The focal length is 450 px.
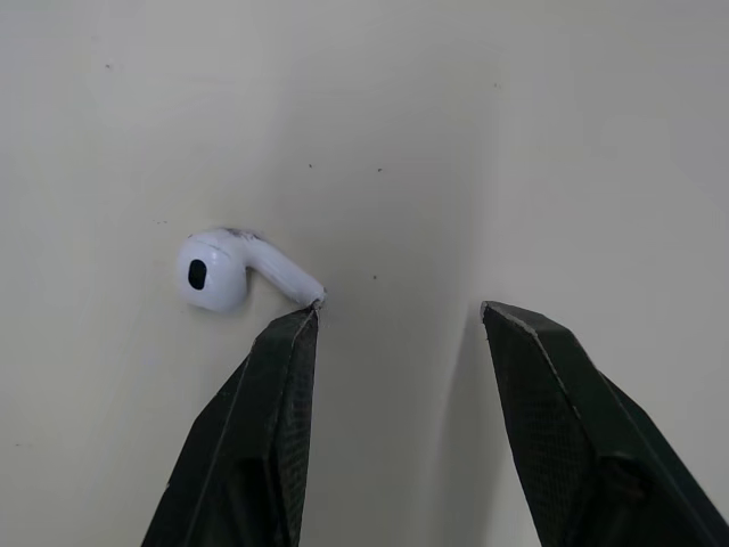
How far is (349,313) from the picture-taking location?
0.105m

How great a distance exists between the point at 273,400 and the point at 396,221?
55 millimetres

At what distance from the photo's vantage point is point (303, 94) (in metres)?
0.101

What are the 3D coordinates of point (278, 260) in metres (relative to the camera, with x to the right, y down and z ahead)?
(-0.020, -0.003, 0.100)

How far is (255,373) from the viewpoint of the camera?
70 mm

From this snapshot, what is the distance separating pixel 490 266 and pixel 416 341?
0.026 metres

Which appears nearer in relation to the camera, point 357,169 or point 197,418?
point 197,418

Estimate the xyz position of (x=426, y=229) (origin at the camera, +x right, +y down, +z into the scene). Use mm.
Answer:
(15, -11, 106)

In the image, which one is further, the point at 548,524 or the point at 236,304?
the point at 236,304

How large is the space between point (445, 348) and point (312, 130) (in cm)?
6.1

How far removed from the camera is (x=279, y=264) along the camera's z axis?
0.100 m

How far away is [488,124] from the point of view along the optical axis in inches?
4.14

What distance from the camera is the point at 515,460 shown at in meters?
0.086

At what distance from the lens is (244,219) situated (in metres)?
0.101

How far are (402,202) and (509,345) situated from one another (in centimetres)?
4.1

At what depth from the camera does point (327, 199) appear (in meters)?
0.103

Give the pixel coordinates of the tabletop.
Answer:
[514,138]
